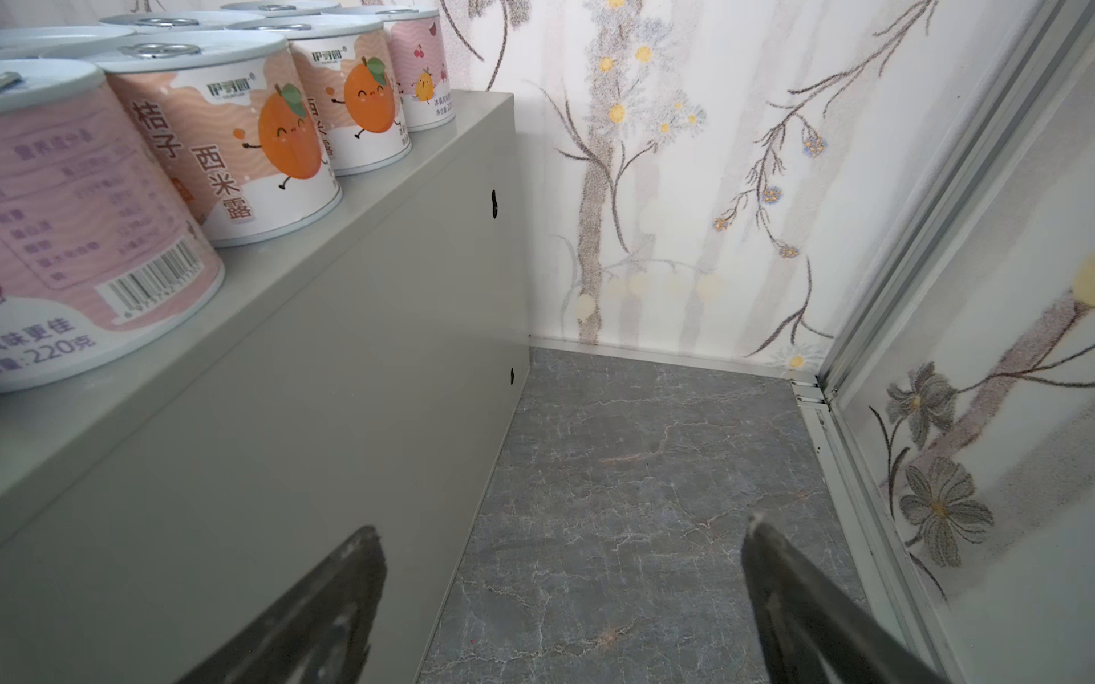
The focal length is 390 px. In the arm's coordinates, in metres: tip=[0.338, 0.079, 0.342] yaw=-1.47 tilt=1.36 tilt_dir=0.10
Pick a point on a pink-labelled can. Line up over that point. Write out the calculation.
Pink-labelled can: at (112, 267)
Spot straight below the gripper: below the picture
Error right in the picture ≈ -0.125 m
Error up in the picture ≈ 0.054 m
Picture right, in the arm's axes = (cos(yaw), sin(yaw)) = (cos(-1.47), sin(-1.47)) = (0.101, -0.995)
Picture up, in the arm's axes = (-sin(yaw), cos(yaw)) = (0.995, 0.101)
Move = error right * picture right + error up * picture up = -0.125 * (0.101, -0.995) + 0.054 * (0.995, 0.101) = (0.041, 0.130) m
New position = tip + move = (0.338, 0.079) + (0.041, 0.130) = (0.379, 0.209) m
Length of the move = sqrt(0.041^2 + 0.130^2) = 0.136 m
Lined up to begin with (within 0.02 m)? 0.136 >= 0.02, so no
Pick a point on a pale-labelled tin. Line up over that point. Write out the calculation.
Pale-labelled tin: at (336, 46)
Spot straight below the gripper: below the picture
Error right in the picture ≈ -0.107 m
Error up in the picture ≈ 0.187 m
Picture right, in the arm's axes = (cos(yaw), sin(yaw)) = (cos(-1.47), sin(-1.47)) = (0.101, -0.995)
Picture up, in the arm's axes = (-sin(yaw), cos(yaw)) = (0.995, 0.101)
Move = error right * picture right + error up * picture up = -0.107 * (0.101, -0.995) + 0.187 * (0.995, 0.101) = (0.175, 0.125) m
New position = tip + move = (0.338, 0.079) + (0.175, 0.125) = (0.513, 0.204) m
Length of the move = sqrt(0.175^2 + 0.125^2) = 0.215 m
Lined up to begin with (within 0.02 m)? 0.215 >= 0.02, so no
